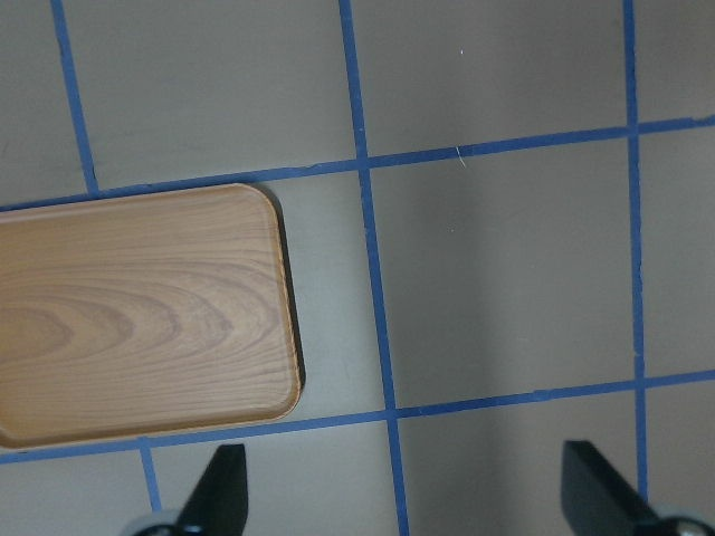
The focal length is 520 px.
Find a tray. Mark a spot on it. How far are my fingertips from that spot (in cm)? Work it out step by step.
Where the fingertips would meet: at (400, 455), depth ~ 16.0 cm
Tray: at (145, 307), depth ~ 47.7 cm
Ahead = object depth - fingertip depth = 47.7 - 16.0 = 31.7 cm
Right of the fingertips ~ -21.2 cm
Down from the fingertips ~ -2.1 cm
Straight-line distance = sqrt(ahead**2 + right**2 + down**2) = sqrt(31.7**2 + (-21.2)**2 + (-2.1)**2) = 38.2 cm
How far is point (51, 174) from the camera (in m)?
0.459
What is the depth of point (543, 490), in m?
0.517
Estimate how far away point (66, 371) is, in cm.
48.7
